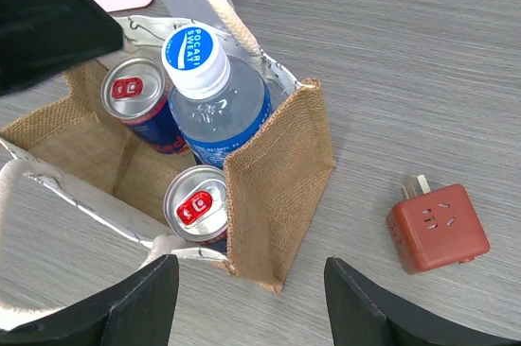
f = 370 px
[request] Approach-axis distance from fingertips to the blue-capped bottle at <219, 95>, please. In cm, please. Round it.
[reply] About 9 cm, forward only.
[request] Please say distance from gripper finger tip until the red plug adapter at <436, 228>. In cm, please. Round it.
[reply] approx 19 cm
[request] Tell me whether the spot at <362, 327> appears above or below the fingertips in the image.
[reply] The spot at <362, 327> appears below the fingertips in the image.
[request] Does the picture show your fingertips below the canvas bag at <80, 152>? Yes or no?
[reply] Yes.
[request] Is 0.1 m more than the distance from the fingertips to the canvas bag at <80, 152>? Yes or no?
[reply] no
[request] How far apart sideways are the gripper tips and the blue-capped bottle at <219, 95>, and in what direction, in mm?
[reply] Looks like 18 mm left.
